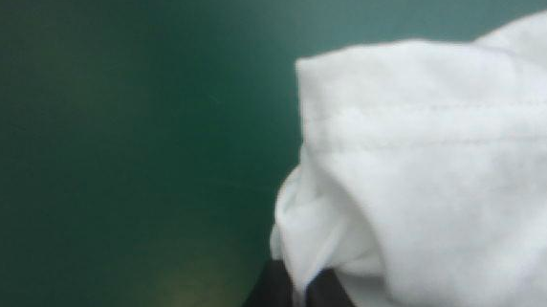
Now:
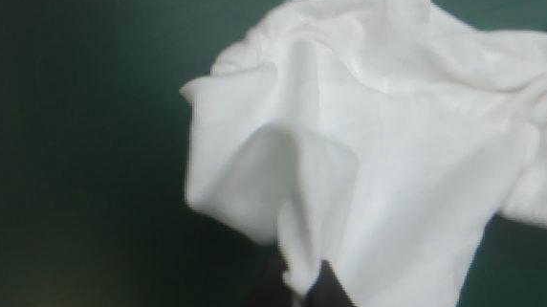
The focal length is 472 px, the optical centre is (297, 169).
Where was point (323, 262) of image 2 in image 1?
moved
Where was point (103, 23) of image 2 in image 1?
out of view
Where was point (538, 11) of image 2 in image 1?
out of view
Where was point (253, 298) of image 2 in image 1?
on the gripper
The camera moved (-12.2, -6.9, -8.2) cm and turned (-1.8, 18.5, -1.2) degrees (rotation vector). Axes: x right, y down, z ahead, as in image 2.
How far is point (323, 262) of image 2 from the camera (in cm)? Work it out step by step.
In image 1: it moved, so can't triangulate
Depth ≈ 11.4 cm
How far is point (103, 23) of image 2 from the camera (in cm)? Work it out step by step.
In image 1: out of view, so can't triangulate
Depth ≈ 22.7 cm
